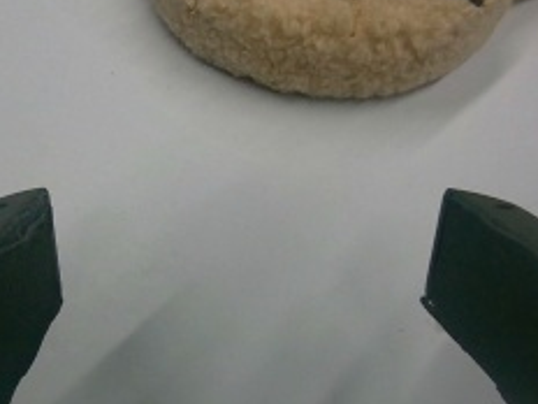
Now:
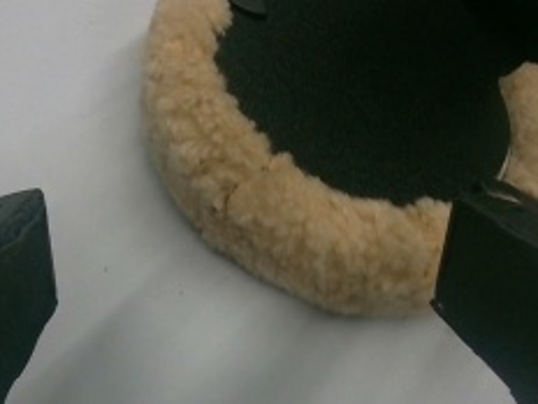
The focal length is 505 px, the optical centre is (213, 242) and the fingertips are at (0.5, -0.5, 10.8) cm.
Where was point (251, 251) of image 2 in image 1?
[219, 40]
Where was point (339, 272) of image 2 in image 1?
[282, 39]
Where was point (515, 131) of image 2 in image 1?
out of view
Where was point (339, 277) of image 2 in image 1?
[283, 44]
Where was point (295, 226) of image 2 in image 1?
[244, 2]
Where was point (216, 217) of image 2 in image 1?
[192, 17]
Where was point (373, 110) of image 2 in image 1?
out of view
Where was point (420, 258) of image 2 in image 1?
[349, 26]
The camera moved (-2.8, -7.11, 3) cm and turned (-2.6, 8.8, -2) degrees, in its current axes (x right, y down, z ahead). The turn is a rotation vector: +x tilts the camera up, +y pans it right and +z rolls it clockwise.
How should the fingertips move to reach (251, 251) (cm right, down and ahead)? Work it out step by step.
Match in image 1: (219, 40)
Lens distortion: small
Corrected for the turn = (219, 40) rotated by (2.6, -8.8, 2) degrees = (148, 10)
Shift in y = 10 - 251 = -241 px
Pixels from centre = 10 - 242 = -232 px
Depth = (focal length * move down - pixels from centre * move ahead) / shift = (505 * (-7.11) - (-232) * 3) / (-241) = (-3590.55 - (-696)) / (-241) = -2894.55 / (-241) = 12.0 cm
Right of the camera = (x - centre x) * depth / focal length = (251 - 213) * 12.0 / 505 = 0.9 cm
Down from the camera = (y - centre y) * depth / focal length = (251 - 242) * 12.0 / 505 = 0.2 cm
Offset = (right, down, depth) - fingertips = (0.9, 0.2, 12.0) - (0.5, -0.5, 10.8) = (0.4, 0.7, 1.2) cm
Between the fingers? maybe
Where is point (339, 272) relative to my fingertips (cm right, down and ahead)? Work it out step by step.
Match in image 1: (282, 39)
Lens distortion: small
Corrected for the turn = (282, 39) rotated by (2.6, -8.8, 2) degrees = (212, 15)
Shift in y = 15 - 272 = -257 px
Pixels from centre = 15 - 242 = -227 px
Depth = (focal length * move down - pixels from centre * move ahead) / shift = (505 * (-7.11) - (-227) * 3) / (-257) = (-3590.55 - (-681)) / (-257) = -2909.55 / (-257) = 11.3 cm
Right of the camera = (x - centre x) * depth / focal length = (339 - 213) * 11.3 / 505 = 2.8 cm
Down from the camera = (y - centre y) * depth / focal length = (272 - 242) * 11.3 / 505 = 0.7 cm
Offset = (right, down, depth) - fingertips = (2.8, 0.7, 11.3) - (0.5, -0.5, 10.8) = (2.3, 1.2, 0.5) cm
Between the fingers? maybe
